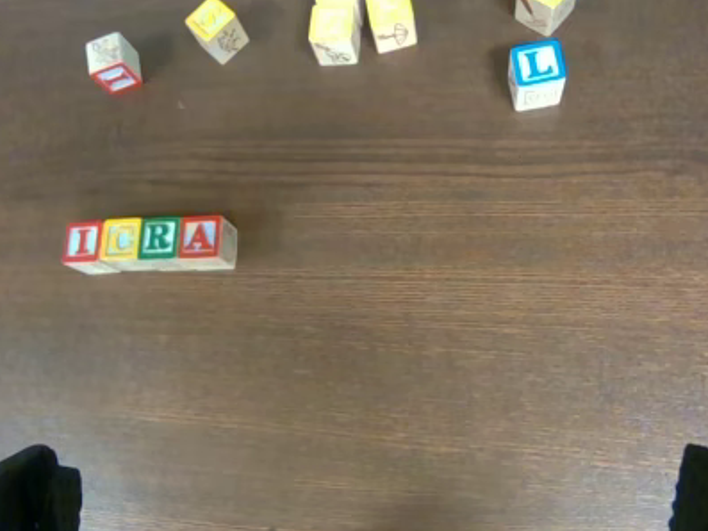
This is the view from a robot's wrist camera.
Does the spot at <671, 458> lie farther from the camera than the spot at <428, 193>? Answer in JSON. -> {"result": false}
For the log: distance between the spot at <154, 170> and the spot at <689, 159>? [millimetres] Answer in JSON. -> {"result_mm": 379}
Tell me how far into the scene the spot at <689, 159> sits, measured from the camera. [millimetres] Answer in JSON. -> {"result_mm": 372}
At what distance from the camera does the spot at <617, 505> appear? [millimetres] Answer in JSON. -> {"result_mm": 326}
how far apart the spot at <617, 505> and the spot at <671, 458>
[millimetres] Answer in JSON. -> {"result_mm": 40}
